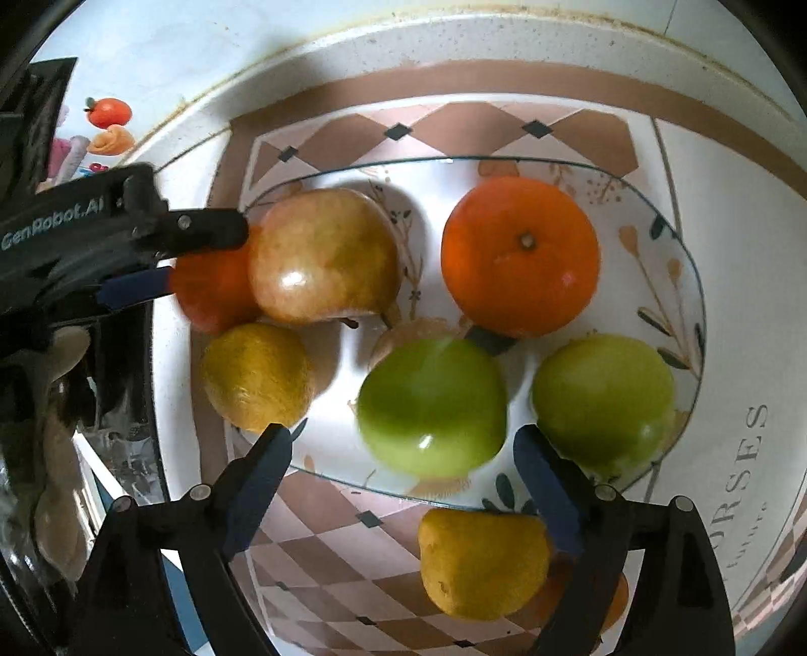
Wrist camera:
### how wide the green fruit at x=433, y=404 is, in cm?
About 5.4 cm.

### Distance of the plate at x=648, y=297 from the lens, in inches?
Roughly 4.4 in.

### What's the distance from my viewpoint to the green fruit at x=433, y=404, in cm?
9.8 cm.

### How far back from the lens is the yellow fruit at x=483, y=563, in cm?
It's 10.0 cm away.

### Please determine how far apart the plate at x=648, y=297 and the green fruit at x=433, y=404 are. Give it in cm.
approx 11.3 cm

